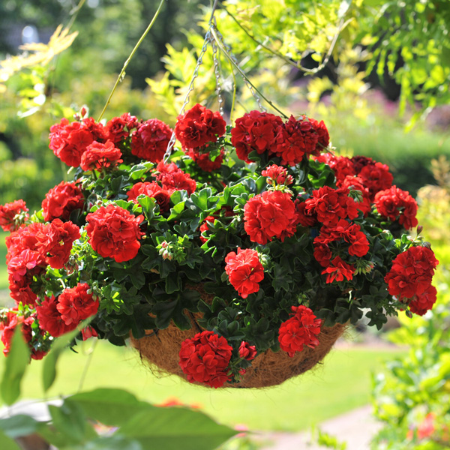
**Question:** in the picture how much farther away the red geranium flower @ <74, 139> is than the spot at <124, 233>
(in mm) Answer in JSON.
**Answer:** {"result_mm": 173}

**Question:** what is distance of the hanging basket @ <259, 369> to the camera
(in mm) Answer in JSON.
**Answer:** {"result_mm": 1157}

**Question:** How far does the hanging basket @ <259, 369> sit from the red geranium flower @ <74, 139> (mm)? Answer in JSON.
**Answer:** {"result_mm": 438}

**Question:** The spot at <340, 211> — depth (mm)? Answer in JSON.
**Answer:** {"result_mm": 1081}

**Question:** In the actual world, the spot at <340, 211> is how far from the spot at <193, 271> (mm)? Answer in JSON.
**Answer:** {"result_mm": 215}

**Question:** The spot at <94, 122> closer than 500 millimetres to the lens? Answer in JSON.
**Answer:** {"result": false}

